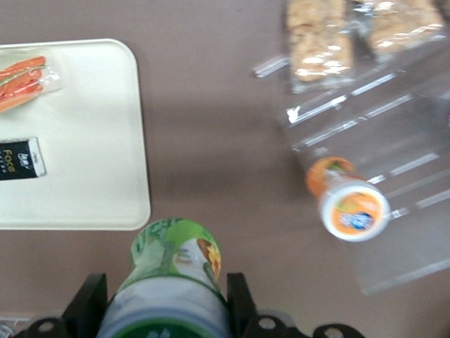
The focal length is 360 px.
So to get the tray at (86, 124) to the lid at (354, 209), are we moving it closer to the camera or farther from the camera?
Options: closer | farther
closer

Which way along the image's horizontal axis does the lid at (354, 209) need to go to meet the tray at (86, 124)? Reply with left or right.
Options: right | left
left

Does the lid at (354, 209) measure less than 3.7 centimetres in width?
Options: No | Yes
No

